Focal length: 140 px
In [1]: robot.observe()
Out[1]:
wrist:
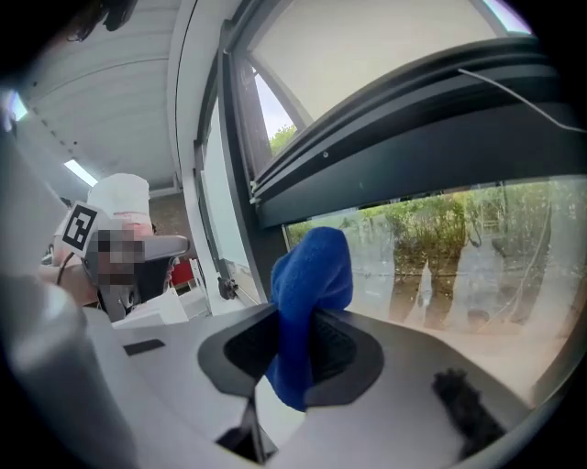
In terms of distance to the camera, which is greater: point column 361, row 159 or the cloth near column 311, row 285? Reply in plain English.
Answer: Point column 361, row 159 is the more distant one.
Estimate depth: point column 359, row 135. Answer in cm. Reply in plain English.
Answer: I'd estimate 12.3 cm.
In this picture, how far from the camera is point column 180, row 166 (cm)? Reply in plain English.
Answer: The camera is 213.6 cm from point column 180, row 166.
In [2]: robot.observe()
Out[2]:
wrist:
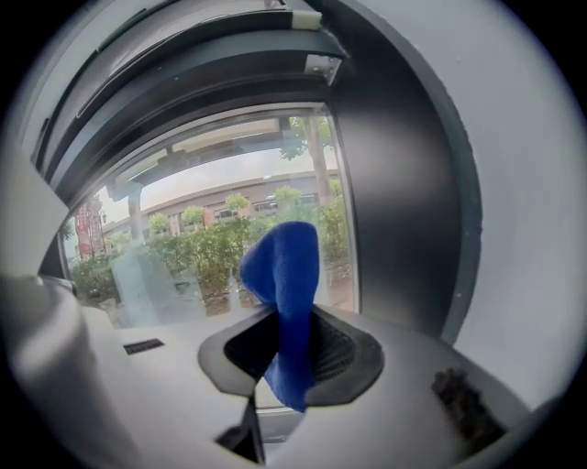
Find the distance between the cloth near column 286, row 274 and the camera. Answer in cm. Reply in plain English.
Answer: About 9.3 cm from the camera.
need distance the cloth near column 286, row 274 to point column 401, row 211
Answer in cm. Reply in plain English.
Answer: roughly 10.2 cm
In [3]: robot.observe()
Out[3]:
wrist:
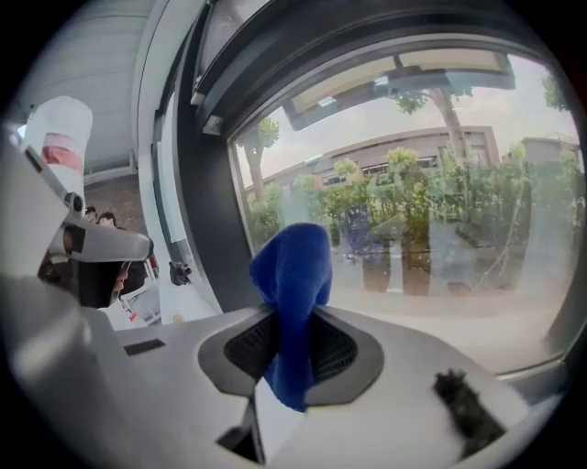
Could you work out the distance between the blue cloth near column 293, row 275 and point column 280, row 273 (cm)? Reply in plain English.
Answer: Around 1.1 cm, point to point.
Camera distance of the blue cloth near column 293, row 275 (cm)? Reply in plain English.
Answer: Roughly 9.1 cm from the viewpoint.
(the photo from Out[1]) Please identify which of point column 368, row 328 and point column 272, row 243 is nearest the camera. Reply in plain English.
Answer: Point column 368, row 328 is nearer the lens.
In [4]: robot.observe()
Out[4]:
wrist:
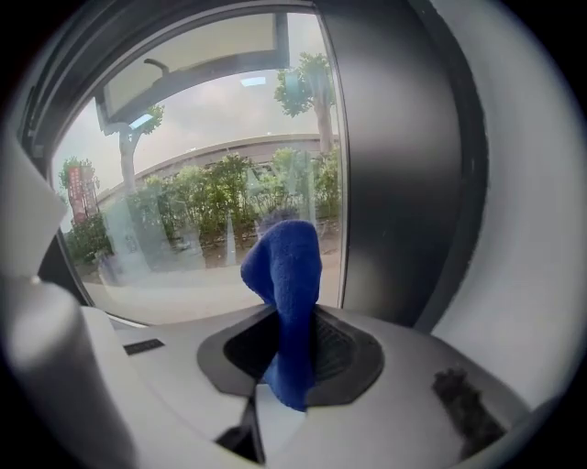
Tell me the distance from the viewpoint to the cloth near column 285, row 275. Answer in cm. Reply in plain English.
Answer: Around 9.4 cm.
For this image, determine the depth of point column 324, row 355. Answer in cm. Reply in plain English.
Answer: Close to 7.4 cm.
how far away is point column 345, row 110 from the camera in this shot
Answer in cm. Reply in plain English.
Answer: It's about 11.0 cm away.
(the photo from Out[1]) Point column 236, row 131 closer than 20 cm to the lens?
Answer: no
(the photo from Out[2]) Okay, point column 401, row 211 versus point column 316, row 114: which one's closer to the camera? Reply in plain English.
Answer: Looks like point column 401, row 211.
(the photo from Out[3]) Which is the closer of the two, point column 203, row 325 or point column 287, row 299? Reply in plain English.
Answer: Point column 203, row 325 sits closer.
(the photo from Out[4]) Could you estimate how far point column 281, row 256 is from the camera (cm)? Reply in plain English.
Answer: The depth is 9.8 cm.
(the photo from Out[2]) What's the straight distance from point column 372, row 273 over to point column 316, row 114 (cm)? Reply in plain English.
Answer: It comes to 21.7 cm.
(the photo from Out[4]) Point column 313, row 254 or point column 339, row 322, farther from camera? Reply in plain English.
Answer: The more distant is point column 313, row 254.
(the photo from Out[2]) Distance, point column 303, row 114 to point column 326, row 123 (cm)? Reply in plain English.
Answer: I get 3.7 cm.
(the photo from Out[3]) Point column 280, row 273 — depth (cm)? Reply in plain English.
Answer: 9.5 cm or so.
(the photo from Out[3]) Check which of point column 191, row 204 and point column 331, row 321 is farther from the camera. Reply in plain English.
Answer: It would be point column 191, row 204.
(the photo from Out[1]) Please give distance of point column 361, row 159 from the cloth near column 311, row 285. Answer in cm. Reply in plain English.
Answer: Somewhere around 15.0 cm.
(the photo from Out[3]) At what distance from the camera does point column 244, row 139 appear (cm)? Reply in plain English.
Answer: It's 27.1 cm away.
